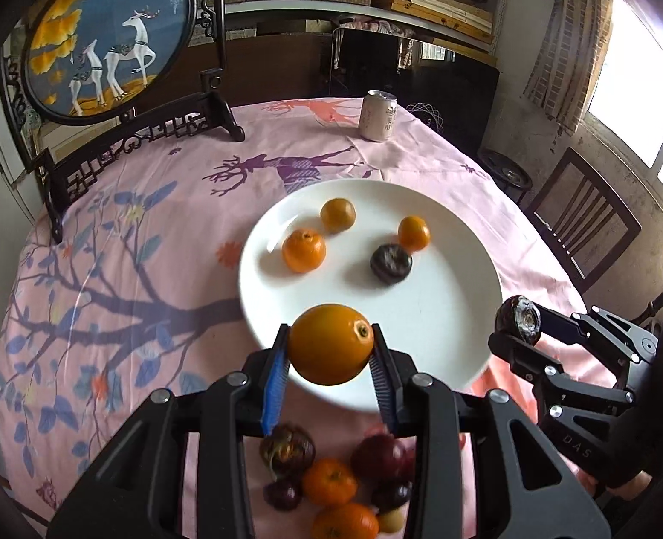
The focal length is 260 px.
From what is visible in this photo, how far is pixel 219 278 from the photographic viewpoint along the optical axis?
0.237 metres

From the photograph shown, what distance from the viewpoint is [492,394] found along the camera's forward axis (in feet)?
0.209

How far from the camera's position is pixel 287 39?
0.733m

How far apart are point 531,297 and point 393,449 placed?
0.256 metres

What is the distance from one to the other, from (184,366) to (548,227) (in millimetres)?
967

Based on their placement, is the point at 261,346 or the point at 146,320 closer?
the point at 261,346

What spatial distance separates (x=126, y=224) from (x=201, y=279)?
0.536ft

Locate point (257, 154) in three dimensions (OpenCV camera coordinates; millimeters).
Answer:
(-116, -181, 375)

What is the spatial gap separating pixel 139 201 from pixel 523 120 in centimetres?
169.1

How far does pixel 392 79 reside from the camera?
197.0cm

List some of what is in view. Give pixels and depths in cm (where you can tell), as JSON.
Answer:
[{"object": "white plate", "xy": [456, 317], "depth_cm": 23.7}, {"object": "black stand", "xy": [111, 53]}, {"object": "drink can", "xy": [378, 115], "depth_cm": 39.7}, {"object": "orange", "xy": [331, 343], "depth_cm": 9.7}, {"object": "wooden chair", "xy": [584, 223]}, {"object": "dark purple fruit", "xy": [390, 262], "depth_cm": 24.0}]

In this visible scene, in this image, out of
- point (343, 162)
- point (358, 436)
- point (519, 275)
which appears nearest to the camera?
point (358, 436)

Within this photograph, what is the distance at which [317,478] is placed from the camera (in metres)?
0.131

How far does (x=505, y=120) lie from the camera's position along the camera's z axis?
43.16 inches

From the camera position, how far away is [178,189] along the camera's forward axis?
12.09 inches

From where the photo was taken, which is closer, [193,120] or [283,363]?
[283,363]

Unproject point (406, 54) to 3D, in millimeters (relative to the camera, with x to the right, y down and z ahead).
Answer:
(740, -2076, 1833)

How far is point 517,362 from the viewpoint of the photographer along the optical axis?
115 millimetres
